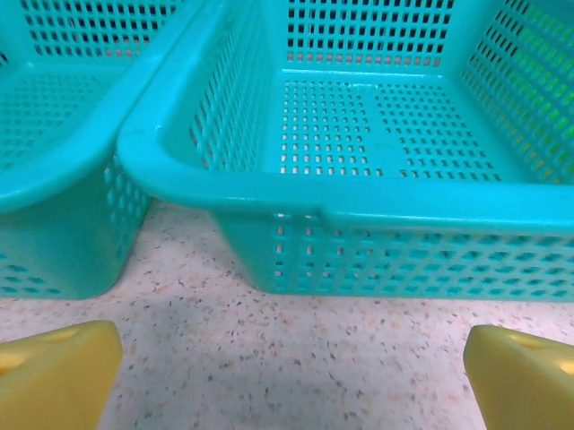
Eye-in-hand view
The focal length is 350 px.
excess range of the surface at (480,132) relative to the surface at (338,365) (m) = 0.144
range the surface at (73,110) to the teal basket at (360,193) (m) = 0.327
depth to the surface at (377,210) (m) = 0.088
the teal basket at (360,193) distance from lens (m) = 0.092
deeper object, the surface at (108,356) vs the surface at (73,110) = surface at (73,110)
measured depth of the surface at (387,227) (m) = 0.089
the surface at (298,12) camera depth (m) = 0.350
